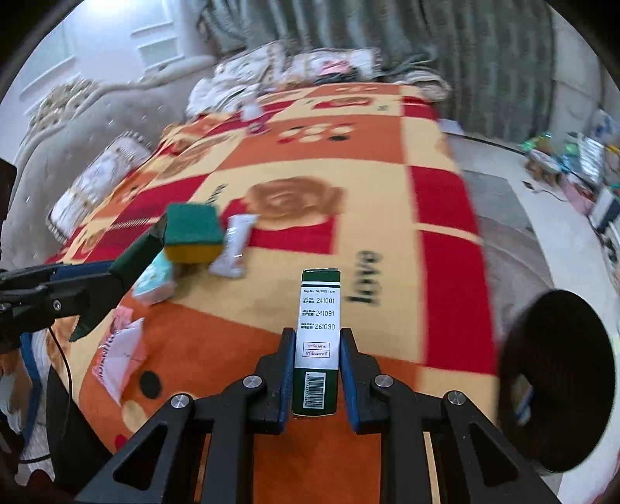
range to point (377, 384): 3.0 inches
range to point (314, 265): 8.6 inches
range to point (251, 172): 14.1 inches
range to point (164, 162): 27.4 inches
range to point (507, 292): 25.2 inches
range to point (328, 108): 20.8 inches
